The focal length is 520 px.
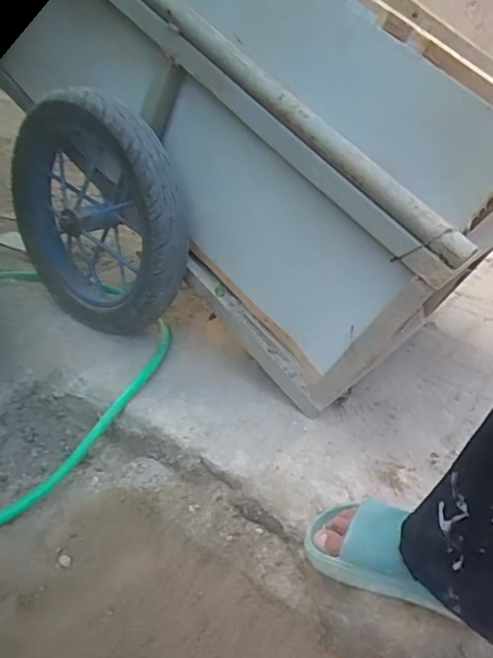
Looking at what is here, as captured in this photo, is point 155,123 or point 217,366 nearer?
point 155,123

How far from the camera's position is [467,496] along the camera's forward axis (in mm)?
541

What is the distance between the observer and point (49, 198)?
1.10 m

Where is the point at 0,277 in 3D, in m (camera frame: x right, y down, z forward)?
(-0.592, -0.124, 1.258)

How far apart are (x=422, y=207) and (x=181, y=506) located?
0.59 metres

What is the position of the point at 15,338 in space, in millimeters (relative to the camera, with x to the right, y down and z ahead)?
(-450, 18, 1019)

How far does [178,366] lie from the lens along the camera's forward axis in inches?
40.91

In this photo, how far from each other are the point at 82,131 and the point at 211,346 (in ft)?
1.56

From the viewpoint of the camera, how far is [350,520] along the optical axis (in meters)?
0.71

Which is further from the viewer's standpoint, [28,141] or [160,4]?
[28,141]

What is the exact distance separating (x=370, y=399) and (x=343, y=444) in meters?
0.16

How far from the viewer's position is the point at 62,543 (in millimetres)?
830

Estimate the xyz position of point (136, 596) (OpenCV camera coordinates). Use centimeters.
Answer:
(-16.3, 39.5, 77.2)

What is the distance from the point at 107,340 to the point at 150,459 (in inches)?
12.86

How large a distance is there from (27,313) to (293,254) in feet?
1.88

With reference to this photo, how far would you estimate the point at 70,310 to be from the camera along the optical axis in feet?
3.86

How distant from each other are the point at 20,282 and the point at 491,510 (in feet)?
3.72

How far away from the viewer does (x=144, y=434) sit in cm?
92.8

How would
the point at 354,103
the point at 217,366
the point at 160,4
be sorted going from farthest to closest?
1. the point at 217,366
2. the point at 160,4
3. the point at 354,103

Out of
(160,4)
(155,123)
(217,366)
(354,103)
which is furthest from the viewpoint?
(217,366)

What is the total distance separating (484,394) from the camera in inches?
43.83

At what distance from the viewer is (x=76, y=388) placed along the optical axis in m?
1.00

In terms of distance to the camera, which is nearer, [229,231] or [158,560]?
[158,560]
